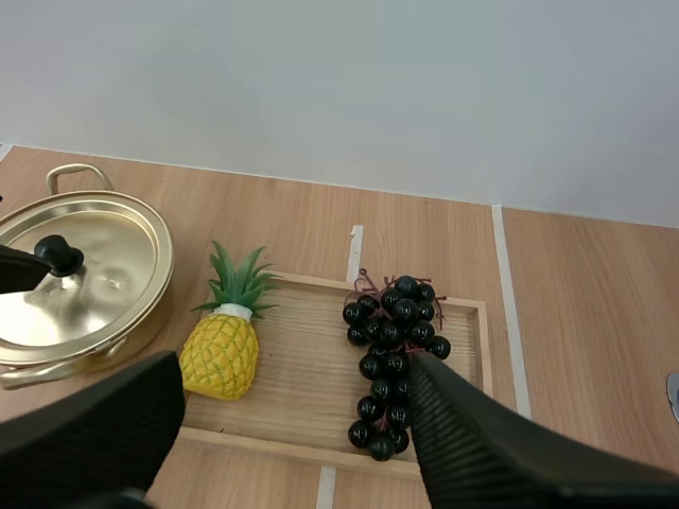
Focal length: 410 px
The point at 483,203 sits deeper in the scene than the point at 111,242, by 14.6 cm.
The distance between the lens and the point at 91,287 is 32.5 cm.
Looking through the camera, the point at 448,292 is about 42.6 cm away.
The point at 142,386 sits 9.6 cm from the camera.
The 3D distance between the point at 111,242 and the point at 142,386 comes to 30.2 cm.
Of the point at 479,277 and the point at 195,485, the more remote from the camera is the point at 479,277.
